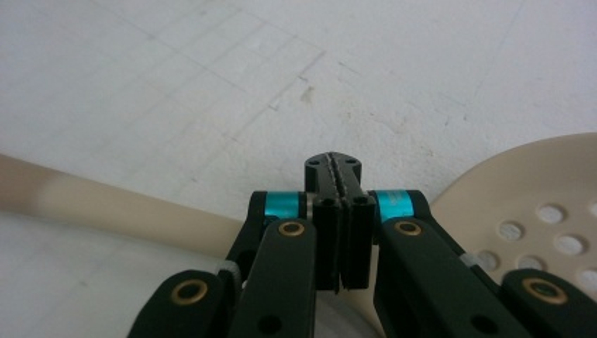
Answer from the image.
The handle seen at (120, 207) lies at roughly 9.2 centimeters from the camera.
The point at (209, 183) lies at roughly 11.6 centimeters from the camera.
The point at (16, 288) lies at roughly 9.4 centimeters from the camera.
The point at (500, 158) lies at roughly 10.9 centimeters from the camera.
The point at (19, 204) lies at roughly 9.4 centimeters from the camera.
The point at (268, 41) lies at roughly 16.0 centimeters from the camera.
